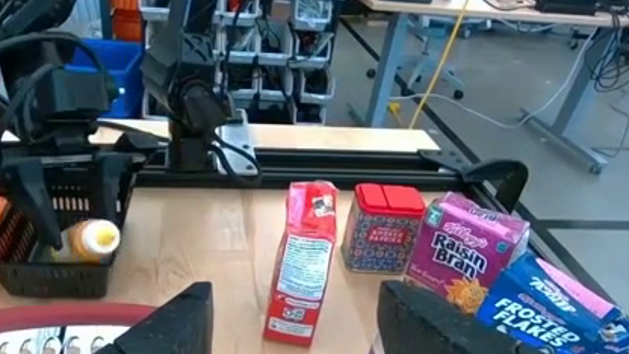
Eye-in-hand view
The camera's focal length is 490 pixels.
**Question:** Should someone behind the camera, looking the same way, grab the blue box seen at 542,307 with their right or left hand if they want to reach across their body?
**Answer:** left

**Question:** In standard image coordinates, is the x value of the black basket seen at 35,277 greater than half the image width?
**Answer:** no

